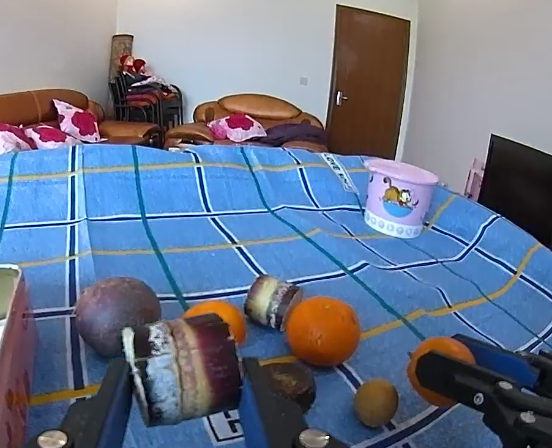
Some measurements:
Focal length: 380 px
<question>Depth comparison between pixel (62, 409) and pixel (7, 354): which is farther? Tell me briefly.</question>
<answer>The more distant is pixel (62, 409).</answer>
<question>Next: pixel (224, 13) or pixel (265, 255), which is closer to the camera? Tell me briefly.</question>
<answer>It looks like pixel (265, 255) is nearer.</answer>
<question>For pixel (445, 235) and pixel (169, 291), which is farther from the camera? Tell me briefly.</question>
<answer>Pixel (445, 235) is the farther one.</answer>
<question>i need the depth for pixel (268, 91)
Use millimeters. Tell me briefly.</question>
<answer>Depth: 4152 millimeters.</answer>
<question>Estimate the real-world distance between pixel (7, 354) and pixel (62, 409). Use millimeters. Tell me briefly.</question>
<answer>Around 44 millimeters, point to point.</answer>
<question>Roughly how far is pixel (224, 13) from pixel (445, 235) in the actual scene in millimeters? Tell me briefly.</question>
<answer>4271 millimeters or so.</answer>
<question>Roughly how far is pixel (169, 291) from pixel (268, 91) in the actual scene in millimeters? Tell me briefly.</question>
<answer>About 4192 millimeters, straight-line.</answer>
